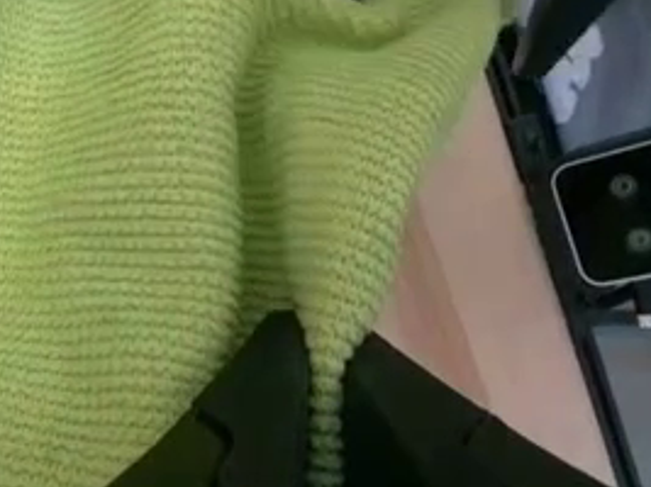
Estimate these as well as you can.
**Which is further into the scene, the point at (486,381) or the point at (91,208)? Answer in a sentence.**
Out of the point at (486,381) and the point at (91,208), the one further from the camera is the point at (486,381).

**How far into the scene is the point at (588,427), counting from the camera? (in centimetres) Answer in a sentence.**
The distance between the lens and the point at (588,427) is 28.8 cm.

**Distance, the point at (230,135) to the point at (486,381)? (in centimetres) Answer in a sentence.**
The real-world distance between the point at (230,135) and the point at (486,381) is approximately 14.8 cm.

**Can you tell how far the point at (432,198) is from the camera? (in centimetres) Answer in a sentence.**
Measured from the camera, the point at (432,198) is 23.9 cm away.

